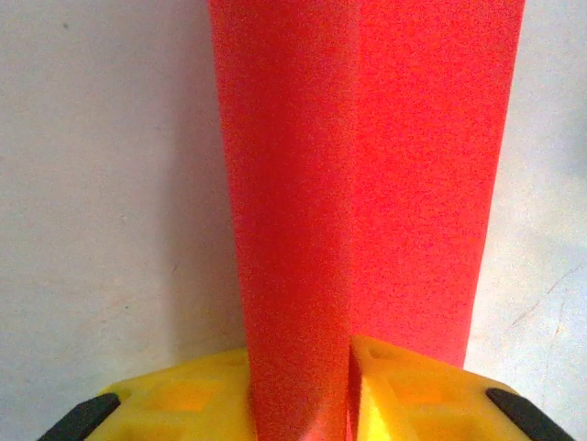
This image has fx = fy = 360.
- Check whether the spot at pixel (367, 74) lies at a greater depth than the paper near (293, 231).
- Yes.
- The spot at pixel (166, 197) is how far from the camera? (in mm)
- Around 64 millimetres.
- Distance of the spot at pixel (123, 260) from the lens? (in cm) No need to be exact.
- Around 6 centimetres.
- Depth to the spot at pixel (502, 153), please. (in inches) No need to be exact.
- Around 4 inches.
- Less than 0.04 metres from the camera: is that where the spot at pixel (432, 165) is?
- No.
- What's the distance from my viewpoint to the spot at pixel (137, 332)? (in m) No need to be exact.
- Around 0.07 metres.
